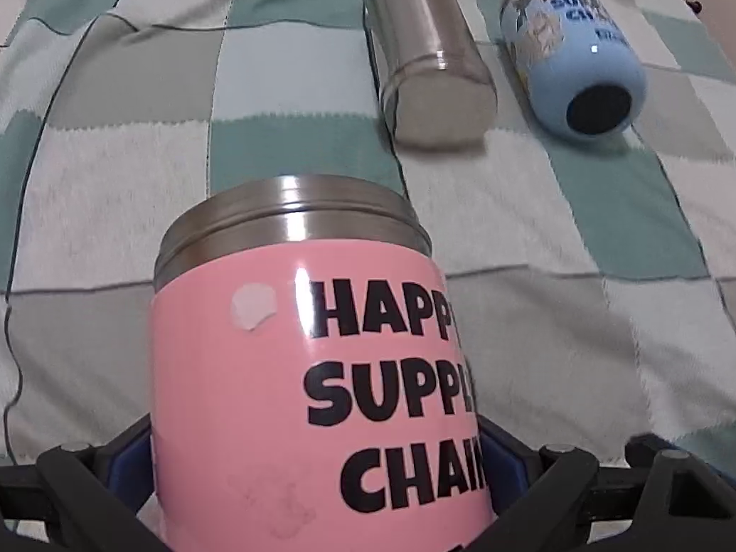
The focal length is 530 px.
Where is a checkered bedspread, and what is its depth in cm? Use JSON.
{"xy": [39, 99], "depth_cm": 26.5}
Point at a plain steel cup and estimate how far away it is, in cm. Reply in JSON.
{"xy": [427, 60], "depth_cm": 25.8}
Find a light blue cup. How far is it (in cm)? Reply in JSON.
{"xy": [572, 53], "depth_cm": 27.0}
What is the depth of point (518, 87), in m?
0.332
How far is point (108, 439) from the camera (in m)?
0.187
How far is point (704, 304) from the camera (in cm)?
26.0
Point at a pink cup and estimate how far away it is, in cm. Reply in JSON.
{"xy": [316, 377], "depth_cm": 10.2}
